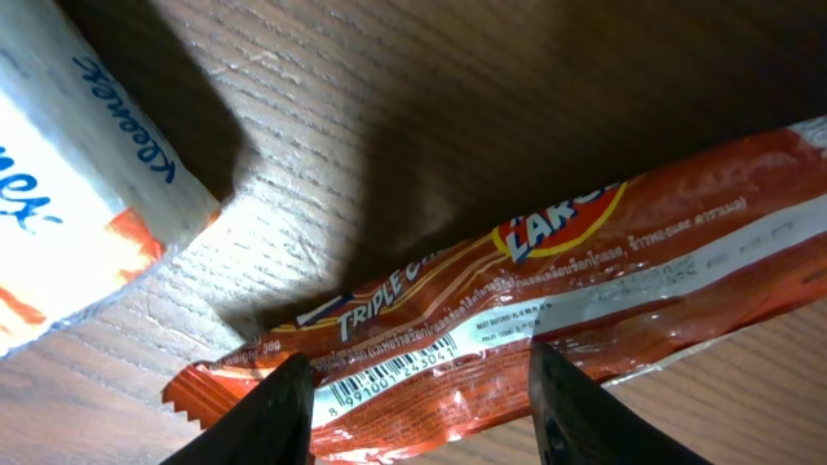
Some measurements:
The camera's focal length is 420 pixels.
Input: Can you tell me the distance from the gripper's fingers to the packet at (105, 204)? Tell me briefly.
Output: Around 69 millimeters to the packet at (105, 204).
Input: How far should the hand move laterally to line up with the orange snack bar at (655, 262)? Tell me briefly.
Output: 52 millimeters to the right, approximately.
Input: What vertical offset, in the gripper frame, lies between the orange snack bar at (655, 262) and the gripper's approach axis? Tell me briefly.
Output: Jog 29 millimeters up.
